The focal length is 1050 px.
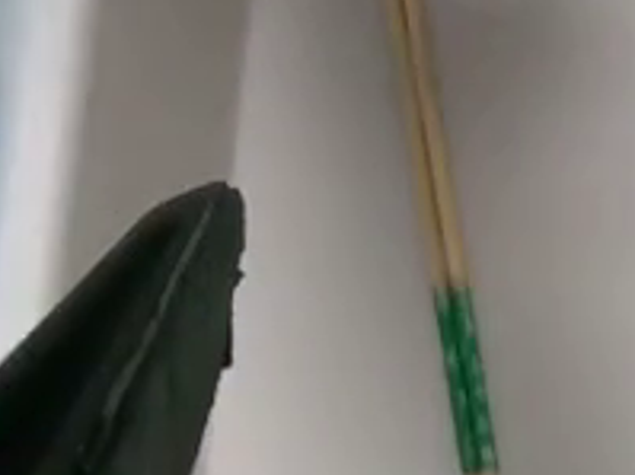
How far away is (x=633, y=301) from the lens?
0.411 meters

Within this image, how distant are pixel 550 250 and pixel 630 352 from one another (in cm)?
5.3

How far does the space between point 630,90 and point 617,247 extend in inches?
2.58

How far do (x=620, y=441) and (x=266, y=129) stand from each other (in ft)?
0.628

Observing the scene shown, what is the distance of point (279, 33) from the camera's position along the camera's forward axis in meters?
0.439

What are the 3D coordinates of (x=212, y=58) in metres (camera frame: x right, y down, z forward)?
(-0.036, -0.067, 0.407)

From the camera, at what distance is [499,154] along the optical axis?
0.427 m

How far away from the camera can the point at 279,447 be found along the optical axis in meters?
0.431

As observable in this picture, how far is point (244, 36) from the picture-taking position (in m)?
0.434

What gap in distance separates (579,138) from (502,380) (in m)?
0.105

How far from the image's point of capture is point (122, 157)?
344 millimetres

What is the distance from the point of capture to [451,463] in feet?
1.383

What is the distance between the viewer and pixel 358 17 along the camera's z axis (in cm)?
43.9

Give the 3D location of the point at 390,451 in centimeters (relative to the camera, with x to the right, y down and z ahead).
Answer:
(3.1, 8.7, 42.7)

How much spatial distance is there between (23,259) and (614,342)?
0.225 m

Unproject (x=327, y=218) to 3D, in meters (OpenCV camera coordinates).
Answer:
(0.006, -0.008, 0.436)

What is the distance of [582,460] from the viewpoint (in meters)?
0.410
